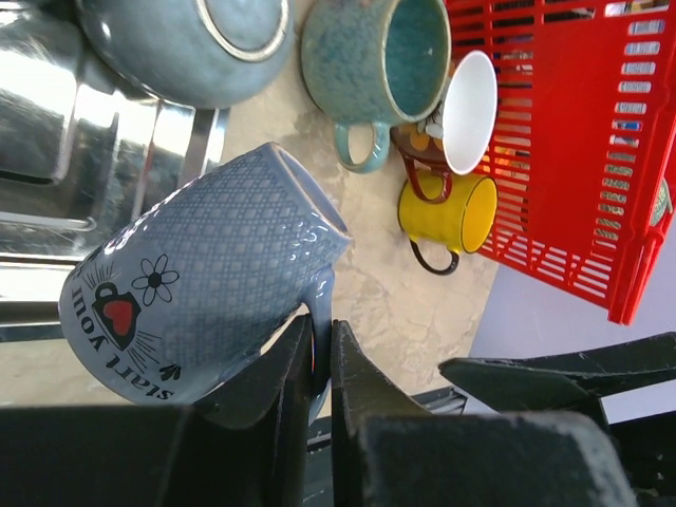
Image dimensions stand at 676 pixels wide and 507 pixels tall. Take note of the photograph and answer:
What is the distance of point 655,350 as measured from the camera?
8.16 inches

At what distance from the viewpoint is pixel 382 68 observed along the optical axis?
271mm

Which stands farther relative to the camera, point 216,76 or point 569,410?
point 569,410

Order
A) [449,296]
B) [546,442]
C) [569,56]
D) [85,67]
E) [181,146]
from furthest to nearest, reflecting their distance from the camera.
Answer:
1. [449,296]
2. [569,56]
3. [181,146]
4. [85,67]
5. [546,442]

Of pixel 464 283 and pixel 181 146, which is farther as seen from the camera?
pixel 464 283

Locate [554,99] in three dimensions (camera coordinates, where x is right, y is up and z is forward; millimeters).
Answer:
(203, 153, 397)

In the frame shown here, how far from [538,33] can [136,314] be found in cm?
40.8

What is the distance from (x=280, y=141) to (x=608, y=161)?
0.314m

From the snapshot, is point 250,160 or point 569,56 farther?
point 569,56

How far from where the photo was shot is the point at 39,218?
0.724 ft

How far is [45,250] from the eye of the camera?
8.96 inches

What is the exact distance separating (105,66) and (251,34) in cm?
9.6

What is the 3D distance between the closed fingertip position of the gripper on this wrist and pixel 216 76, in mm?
127

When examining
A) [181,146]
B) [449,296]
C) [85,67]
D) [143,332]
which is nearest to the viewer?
[143,332]

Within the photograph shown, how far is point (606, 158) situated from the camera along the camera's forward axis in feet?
1.295

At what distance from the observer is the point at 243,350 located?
135mm

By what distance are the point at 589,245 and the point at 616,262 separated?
33 mm

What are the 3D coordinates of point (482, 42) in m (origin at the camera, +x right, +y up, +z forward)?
(0.140, 0.218, 0.416)

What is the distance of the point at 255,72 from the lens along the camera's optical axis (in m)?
0.201

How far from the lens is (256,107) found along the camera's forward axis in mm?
305

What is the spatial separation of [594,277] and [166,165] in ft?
1.571

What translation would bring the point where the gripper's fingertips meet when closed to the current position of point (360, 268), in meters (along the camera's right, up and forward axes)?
(0.026, 0.011, 0.315)

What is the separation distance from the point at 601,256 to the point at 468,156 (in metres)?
0.196

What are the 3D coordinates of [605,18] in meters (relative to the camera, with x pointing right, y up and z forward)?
(0.211, 0.192, 0.329)

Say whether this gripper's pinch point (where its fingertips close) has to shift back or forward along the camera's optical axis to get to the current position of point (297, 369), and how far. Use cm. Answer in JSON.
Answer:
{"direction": "back", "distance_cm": 4.6}

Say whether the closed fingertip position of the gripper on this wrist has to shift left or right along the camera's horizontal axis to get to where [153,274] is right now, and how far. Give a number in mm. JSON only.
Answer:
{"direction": "left", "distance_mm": 49}

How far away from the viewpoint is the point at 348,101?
30.1cm
